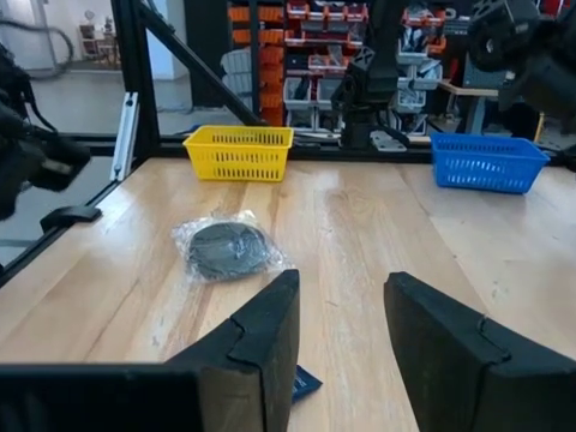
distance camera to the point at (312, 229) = 45 cm
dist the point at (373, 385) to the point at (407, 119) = 215 cm
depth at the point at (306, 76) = 227 cm
